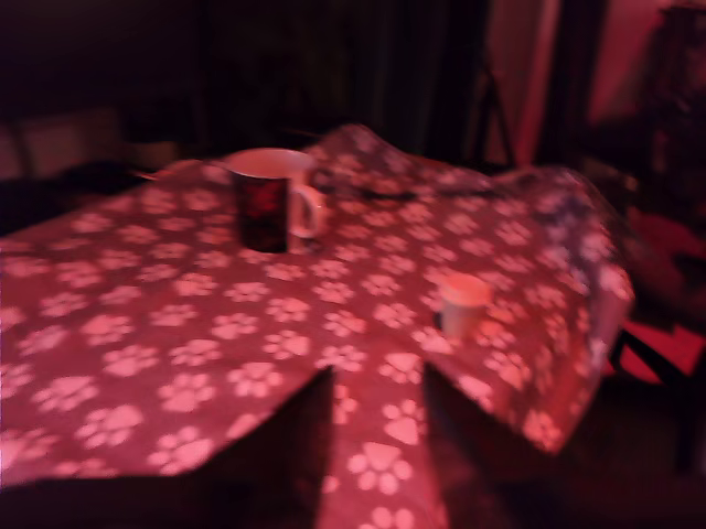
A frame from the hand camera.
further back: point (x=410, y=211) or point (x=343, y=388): point (x=410, y=211)
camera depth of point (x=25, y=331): 14 inches
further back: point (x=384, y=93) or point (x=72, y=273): point (x=384, y=93)
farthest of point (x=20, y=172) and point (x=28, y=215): point (x=20, y=172)
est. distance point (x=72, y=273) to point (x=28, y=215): 6 inches
